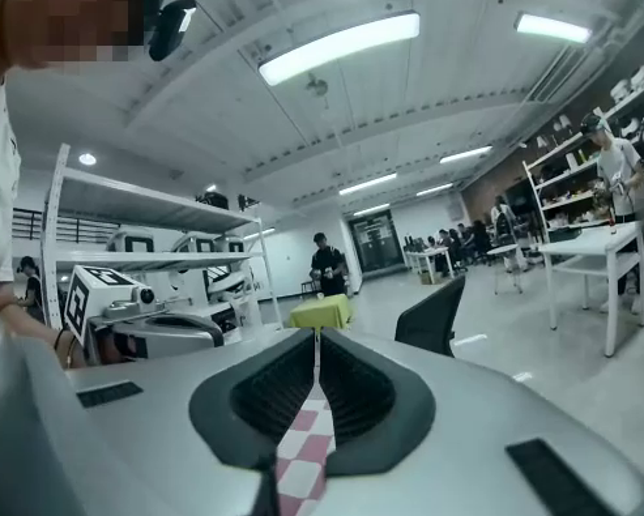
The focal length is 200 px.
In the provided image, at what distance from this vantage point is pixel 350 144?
8.147 feet

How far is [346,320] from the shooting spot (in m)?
2.650

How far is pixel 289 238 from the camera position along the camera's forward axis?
4789 mm

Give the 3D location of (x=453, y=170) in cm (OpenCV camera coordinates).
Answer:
(340.4, -213.5, 416.5)

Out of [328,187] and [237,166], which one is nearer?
[237,166]

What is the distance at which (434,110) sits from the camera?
2.121m

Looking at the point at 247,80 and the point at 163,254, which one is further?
the point at 247,80

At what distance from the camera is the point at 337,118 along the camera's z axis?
214.7 centimetres

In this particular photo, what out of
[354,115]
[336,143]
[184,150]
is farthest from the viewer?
[336,143]

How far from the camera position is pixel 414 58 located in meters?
1.289

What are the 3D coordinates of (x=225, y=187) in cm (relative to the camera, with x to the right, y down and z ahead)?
(-140.4, -99.2, 253.6)

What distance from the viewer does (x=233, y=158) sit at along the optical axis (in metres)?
2.461

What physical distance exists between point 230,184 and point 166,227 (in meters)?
1.284

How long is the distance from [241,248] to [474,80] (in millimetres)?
3744

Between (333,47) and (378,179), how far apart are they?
2.873m

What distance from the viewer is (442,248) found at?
4.271 meters

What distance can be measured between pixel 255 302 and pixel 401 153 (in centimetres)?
372.4

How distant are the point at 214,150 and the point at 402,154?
3433mm

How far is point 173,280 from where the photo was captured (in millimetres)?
3946

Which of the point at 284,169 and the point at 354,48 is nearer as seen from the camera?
the point at 354,48

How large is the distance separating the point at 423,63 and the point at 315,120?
4.768ft

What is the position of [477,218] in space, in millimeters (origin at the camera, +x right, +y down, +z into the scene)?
(4232, -939, 4479)

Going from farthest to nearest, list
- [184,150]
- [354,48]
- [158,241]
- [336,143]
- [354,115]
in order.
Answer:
[158,241] > [336,143] > [354,115] > [184,150] > [354,48]
